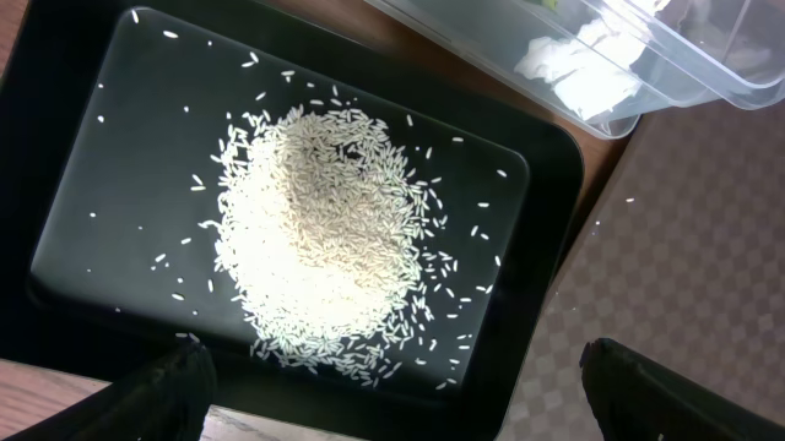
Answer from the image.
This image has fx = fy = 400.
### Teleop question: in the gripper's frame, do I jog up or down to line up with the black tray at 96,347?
down

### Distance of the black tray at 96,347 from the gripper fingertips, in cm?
approximately 18.6 cm

